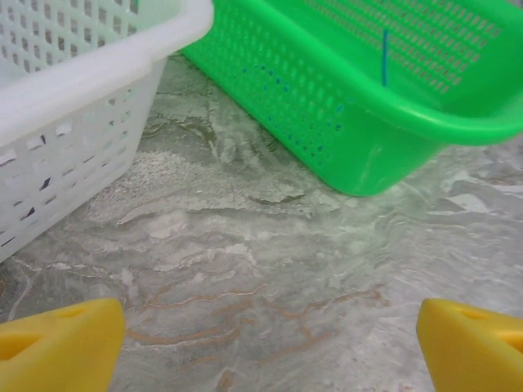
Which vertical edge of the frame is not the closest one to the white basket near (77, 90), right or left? right
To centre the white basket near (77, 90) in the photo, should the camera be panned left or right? left
